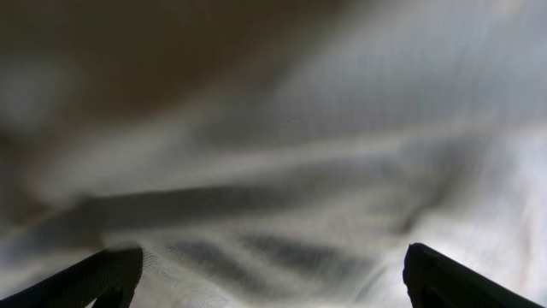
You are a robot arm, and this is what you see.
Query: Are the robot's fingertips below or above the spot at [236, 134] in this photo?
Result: below
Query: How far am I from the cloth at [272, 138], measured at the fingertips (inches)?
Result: 1.9
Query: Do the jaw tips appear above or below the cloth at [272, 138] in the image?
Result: below
